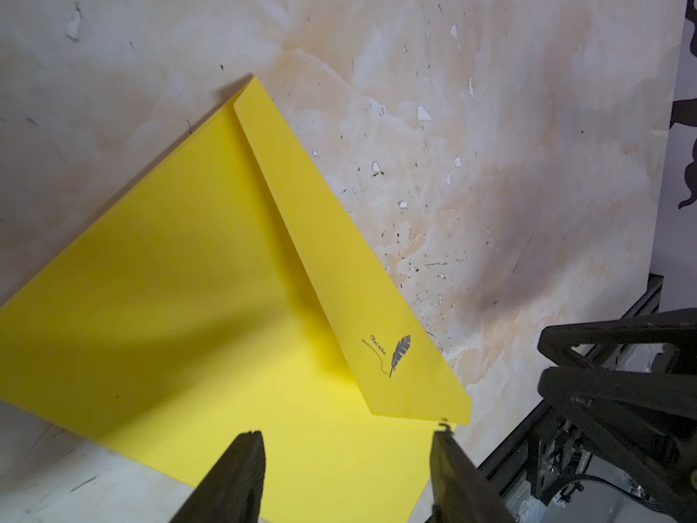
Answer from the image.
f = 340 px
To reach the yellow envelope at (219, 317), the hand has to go left.
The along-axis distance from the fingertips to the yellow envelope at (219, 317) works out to 3.5 cm.
